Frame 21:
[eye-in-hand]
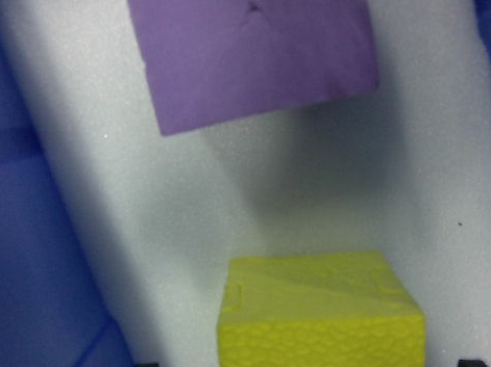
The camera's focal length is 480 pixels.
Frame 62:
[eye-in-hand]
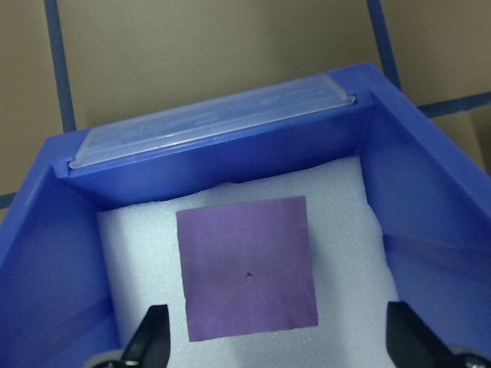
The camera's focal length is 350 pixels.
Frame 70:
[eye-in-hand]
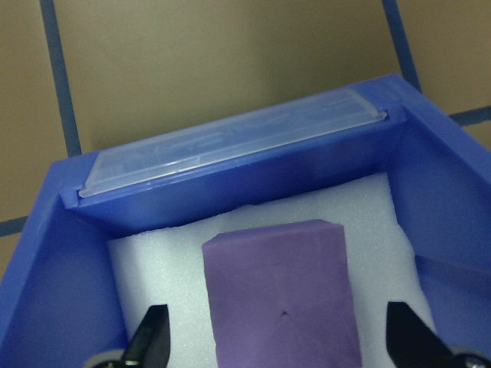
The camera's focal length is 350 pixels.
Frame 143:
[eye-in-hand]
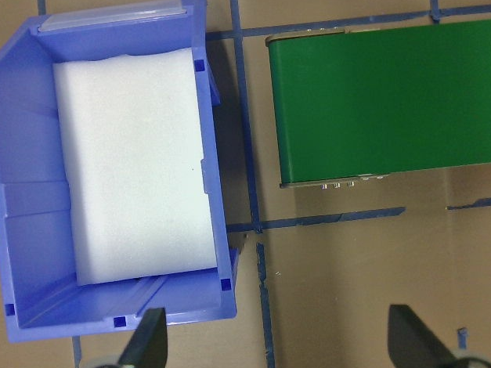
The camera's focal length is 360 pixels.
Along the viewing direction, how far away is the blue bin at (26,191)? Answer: around 350 millimeters
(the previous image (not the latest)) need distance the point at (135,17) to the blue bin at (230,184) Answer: around 157 millimeters
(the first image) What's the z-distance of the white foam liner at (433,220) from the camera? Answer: around 184 millimeters
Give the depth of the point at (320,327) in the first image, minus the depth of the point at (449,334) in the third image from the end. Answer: -28 millimeters
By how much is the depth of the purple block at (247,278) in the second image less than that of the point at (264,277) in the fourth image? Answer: 289 millimeters
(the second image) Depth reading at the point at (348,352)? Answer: around 210 millimeters
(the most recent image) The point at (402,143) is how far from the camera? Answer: around 370 millimeters
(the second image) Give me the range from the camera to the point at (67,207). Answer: around 195 millimeters
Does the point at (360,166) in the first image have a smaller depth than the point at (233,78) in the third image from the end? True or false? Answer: true
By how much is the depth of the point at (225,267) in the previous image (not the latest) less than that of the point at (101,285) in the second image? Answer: 66 millimeters
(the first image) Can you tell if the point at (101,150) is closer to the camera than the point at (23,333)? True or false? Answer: false
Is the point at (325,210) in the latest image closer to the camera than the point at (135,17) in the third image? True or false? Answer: false
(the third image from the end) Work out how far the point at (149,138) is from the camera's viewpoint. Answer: around 192 millimeters
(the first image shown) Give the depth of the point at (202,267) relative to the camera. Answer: around 189 millimeters
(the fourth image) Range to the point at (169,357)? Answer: around 450 millimeters
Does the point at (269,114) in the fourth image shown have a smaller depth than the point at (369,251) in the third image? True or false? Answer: false
